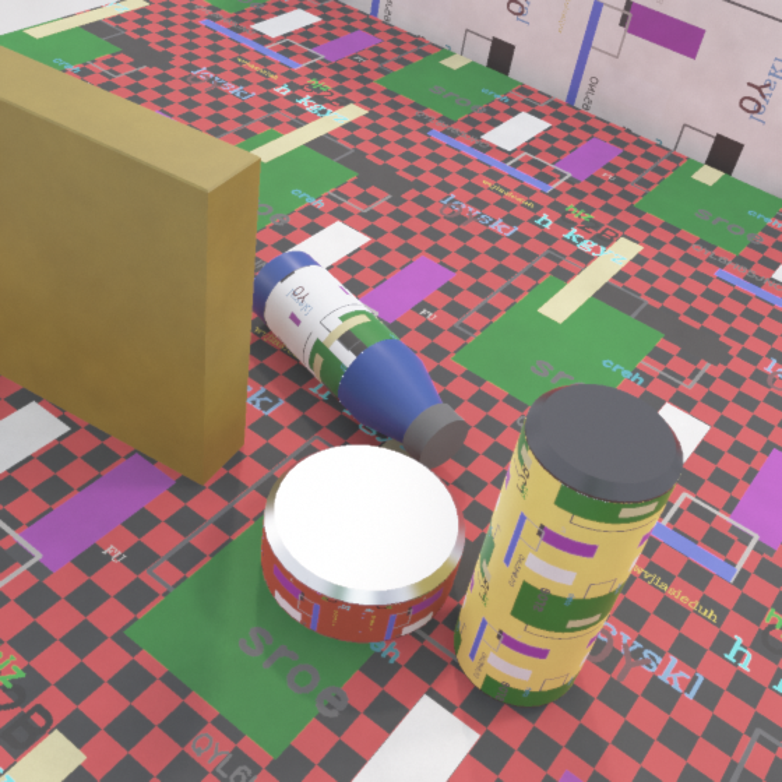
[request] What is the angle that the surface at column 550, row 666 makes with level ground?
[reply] Approximately 90 deg.
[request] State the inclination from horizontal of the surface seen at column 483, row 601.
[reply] Approximately 90 deg.
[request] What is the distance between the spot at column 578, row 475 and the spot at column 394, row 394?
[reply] Approximately 17.0 centimeters.
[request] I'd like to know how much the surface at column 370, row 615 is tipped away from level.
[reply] Approximately 90 deg.
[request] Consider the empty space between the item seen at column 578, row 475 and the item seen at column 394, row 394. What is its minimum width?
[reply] Approximately 7.0 centimeters.
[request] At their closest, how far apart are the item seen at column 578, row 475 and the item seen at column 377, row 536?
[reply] Approximately 0.9 centimeters.
